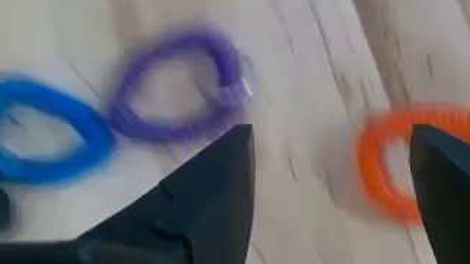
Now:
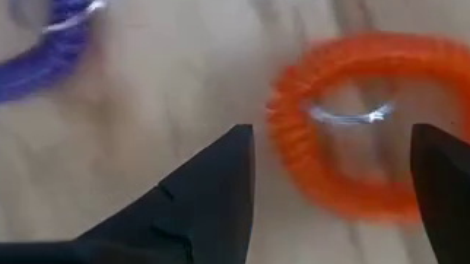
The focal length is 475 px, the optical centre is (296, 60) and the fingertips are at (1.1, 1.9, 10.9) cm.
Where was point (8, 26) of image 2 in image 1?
[189, 100]
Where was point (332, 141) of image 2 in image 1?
[391, 172]
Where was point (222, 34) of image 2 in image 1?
[321, 107]
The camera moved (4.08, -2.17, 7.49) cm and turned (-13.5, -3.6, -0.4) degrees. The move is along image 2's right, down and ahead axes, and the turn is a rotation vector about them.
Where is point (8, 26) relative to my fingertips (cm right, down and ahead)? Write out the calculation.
In image 1: (189, 100)
Lens distortion: small
Corrected for the turn = (189, 100) rotated by (13.5, 3.6, 0.4) degrees = (219, -13)
Shift in x = 219 - 8 = 211 px
Pixels from centre = 219 - 296 = -77 px
Depth = (focal length * move right - pixels from centre * move ahead) / shift = (475 * 4.08 - (-77) * 7.49) / 211 = (1938 - (-576.73)) / 211 = 2514.73 / 211 = 11.9 cm
Right of the camera = (x - centre x) * depth / focal length = (8 - 296) * 11.9 / 475 = -7.2 cm
Down from the camera = (y - centre y) * depth / focal length = (26 - 60) * 11.9 / 475 = -0.9 cm
From the fingertips = (right, down, depth) - fingertips = (-7.2, -0.9, 11.9) - (1.1, 1.9, 10.9) = (-8.3, -2.8, 1.0) cm
Would the fingertips close on that exact spot? no
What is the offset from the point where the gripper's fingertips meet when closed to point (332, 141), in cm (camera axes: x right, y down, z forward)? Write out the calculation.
In image 1: (391, 172)
Lens distortion: small
Corrected for the turn = (391, 172) rotated by (13.5, 3.6, 0.4) degrees = (419, 60)
Shift in x = 419 - 332 = 87 px
Pixels from centre = 419 - 296 = 123 px
Depth = (focal length * move right - pixels from centre * move ahead) / shift = (475 * 4.08 - 123 * 7.49) / 87 = (1938 - 921.27) / 87 = 1016.73 / 87 = 11.7 cm
Right of the camera = (x - centre x) * depth / focal length = (332 - 296) * 11.7 / 475 = 0.9 cm
Down from the camera = (y - centre y) * depth / focal length = (141 - 60) * 11.7 / 475 = 2.0 cm
From the fingertips = (right, down, depth) - fingertips = (0.9, 2.0, 11.7) - (1.1, 1.9, 10.9) = (-0.2, 0.1, 0.8) cm
Would the fingertips close on that exact spot? maybe
